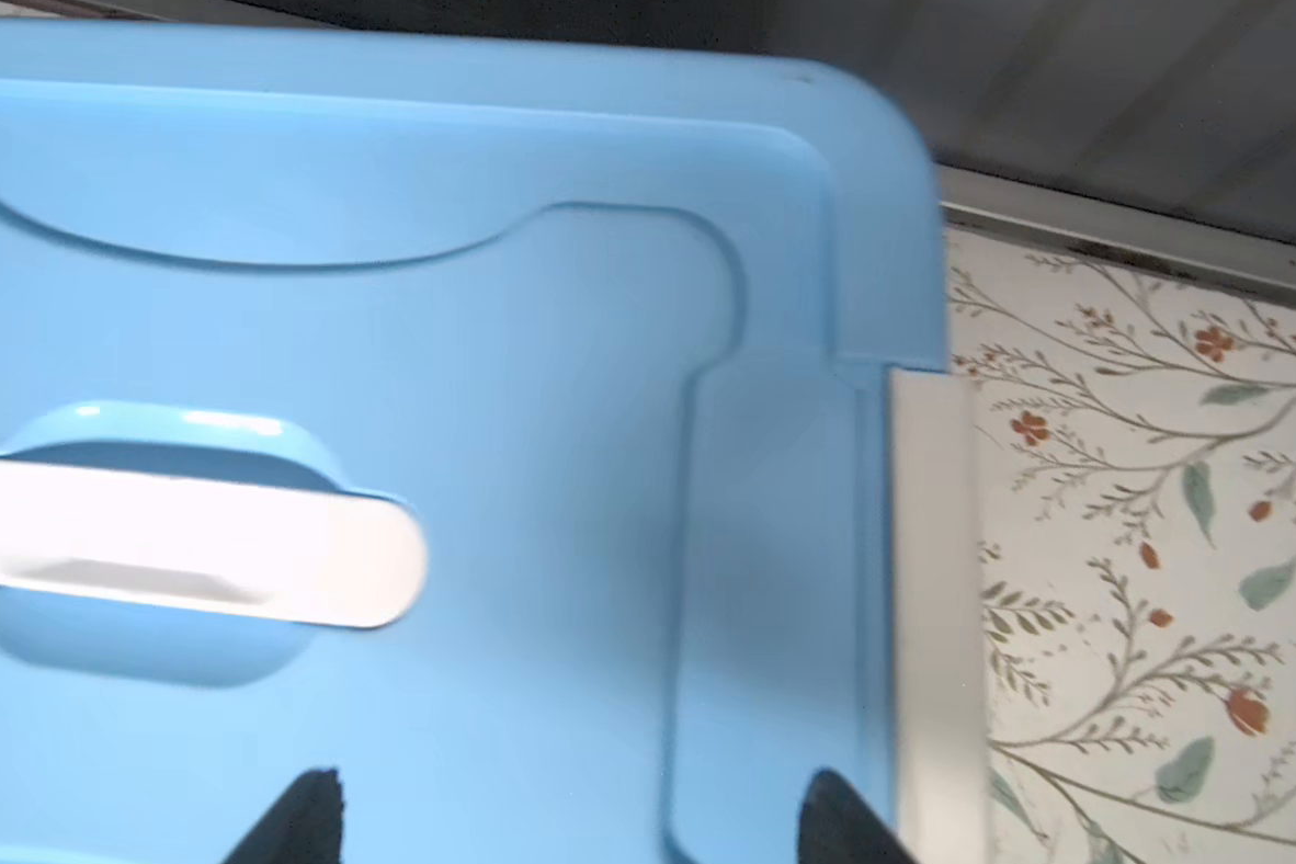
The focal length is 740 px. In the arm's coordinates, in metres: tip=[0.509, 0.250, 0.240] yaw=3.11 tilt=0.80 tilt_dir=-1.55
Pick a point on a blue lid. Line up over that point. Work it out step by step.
Blue lid: at (560, 281)
Where the gripper would land: (578, 764)
Gap right in the image: about -0.004 m
Gap up in the image: about 0.093 m
Image right, in the arm's axes = (cos(yaw), sin(yaw)) = (cos(3.11), sin(3.11)) = (-1.000, 0.032)
Image up, in the arm's axes = (-sin(yaw), cos(yaw)) = (-0.032, -1.000)
Move = gap right * image right + gap up * image up = -0.004 * (-1.000, 0.032) + 0.093 * (-0.032, -1.000) = (0.001, -0.093) m
Goal = tip + move = (0.509, 0.250) + (0.001, -0.093) = (0.510, 0.157) m
Length of the move = sqrt(0.001^2 + (-0.093)^2) = 0.093 m
Lined up already (within 0.02 m)? 0.093 >= 0.02, so no
